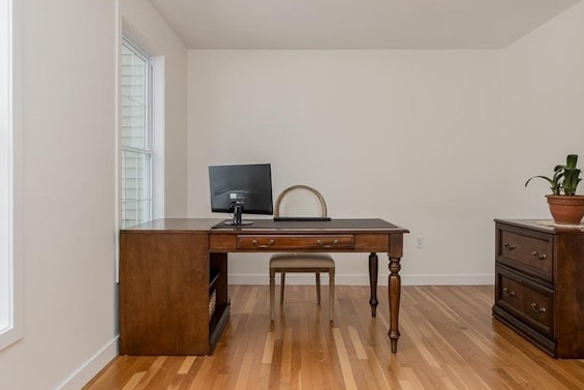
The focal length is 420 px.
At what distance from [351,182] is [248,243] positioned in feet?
6.52

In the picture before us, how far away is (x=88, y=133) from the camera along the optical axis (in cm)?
219

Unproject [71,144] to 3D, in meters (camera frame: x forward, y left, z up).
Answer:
(2.03, 1.06, 0.24)

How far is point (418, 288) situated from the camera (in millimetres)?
4176

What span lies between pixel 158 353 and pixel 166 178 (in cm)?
154

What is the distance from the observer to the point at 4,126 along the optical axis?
1567 mm

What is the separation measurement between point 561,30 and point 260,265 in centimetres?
334

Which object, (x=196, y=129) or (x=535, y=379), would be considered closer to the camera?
(x=535, y=379)

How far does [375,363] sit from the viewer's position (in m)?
2.40

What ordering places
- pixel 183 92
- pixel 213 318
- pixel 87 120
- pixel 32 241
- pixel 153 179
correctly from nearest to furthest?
pixel 32 241 < pixel 87 120 < pixel 213 318 < pixel 153 179 < pixel 183 92

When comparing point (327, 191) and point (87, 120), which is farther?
point (327, 191)

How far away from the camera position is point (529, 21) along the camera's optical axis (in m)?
3.50

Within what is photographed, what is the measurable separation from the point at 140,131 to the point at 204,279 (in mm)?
1428

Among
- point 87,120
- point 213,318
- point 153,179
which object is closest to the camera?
point 87,120

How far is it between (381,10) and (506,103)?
5.78 ft

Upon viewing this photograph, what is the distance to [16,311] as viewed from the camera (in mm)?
1610

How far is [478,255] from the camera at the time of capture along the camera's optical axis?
4.30 meters

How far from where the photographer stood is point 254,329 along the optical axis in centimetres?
298

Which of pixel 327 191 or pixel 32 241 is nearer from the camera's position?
pixel 32 241

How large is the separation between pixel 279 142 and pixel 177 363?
8.05ft

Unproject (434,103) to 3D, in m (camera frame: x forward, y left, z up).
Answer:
(4.25, -1.44, 0.92)

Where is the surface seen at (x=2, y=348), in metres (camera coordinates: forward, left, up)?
(1.54, 1.06, -0.56)

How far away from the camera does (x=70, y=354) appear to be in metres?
2.03
